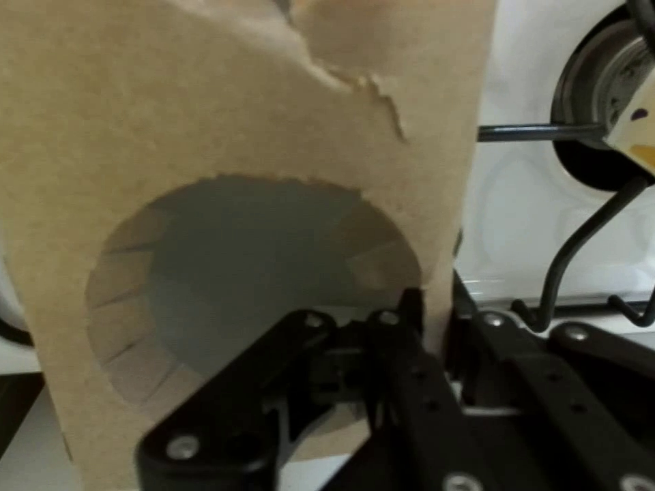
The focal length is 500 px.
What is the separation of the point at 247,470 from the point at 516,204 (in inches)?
7.99

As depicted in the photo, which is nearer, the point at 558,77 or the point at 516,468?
the point at 516,468

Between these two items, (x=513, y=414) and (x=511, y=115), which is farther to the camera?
(x=511, y=115)

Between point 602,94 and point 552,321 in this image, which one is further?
point 552,321

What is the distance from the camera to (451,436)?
0.078 metres

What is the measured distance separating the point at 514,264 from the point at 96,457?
0.209 meters

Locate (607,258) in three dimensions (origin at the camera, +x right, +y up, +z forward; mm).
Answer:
(154, -7, 274)

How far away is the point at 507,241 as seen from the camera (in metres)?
0.257

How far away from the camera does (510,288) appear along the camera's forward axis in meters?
0.268

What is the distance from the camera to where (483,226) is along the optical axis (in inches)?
9.91

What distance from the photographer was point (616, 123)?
200 mm

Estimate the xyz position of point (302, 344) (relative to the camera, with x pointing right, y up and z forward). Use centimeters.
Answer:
(-0.6, -2.3, 11.4)

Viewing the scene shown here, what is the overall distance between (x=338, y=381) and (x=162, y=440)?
0.041 meters

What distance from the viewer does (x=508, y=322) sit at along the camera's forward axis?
0.125m

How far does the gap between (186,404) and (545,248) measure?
0.220 meters

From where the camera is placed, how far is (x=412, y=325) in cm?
12.4

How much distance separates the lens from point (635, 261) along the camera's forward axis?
277 millimetres
